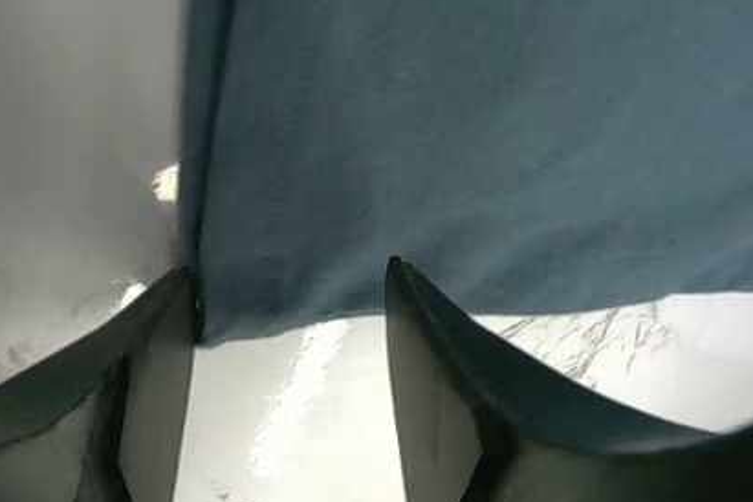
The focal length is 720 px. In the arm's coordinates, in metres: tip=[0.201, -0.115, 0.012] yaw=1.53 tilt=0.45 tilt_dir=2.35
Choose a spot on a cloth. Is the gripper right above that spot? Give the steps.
Cloth: pixel (543, 52)
Going straight down, the gripper lands at: (278, 267)
Offset right in the image: about 0.056 m
Offset up in the image: about 0.042 m
Image right, in the arm's axes = (cos(yaw), sin(yaw)) = (cos(1.53), sin(1.53)) = (0.041, 0.999)
Image up, in the arm's axes = (-sin(yaw), cos(yaw)) = (-0.999, 0.041)
Move = offset right * image right + offset up * image up = 0.056 * (0.041, 0.999) + 0.042 * (-0.999, 0.041) = (-0.040, 0.058) m
New position = tip + move = (0.201, -0.115) + (-0.040, 0.058) = (0.161, -0.057) m
Length of the move = sqrt((-0.040)^2 + 0.058^2) = 0.070 m
Lined up (within 0.02 m)? 0.070 >= 0.02, so no
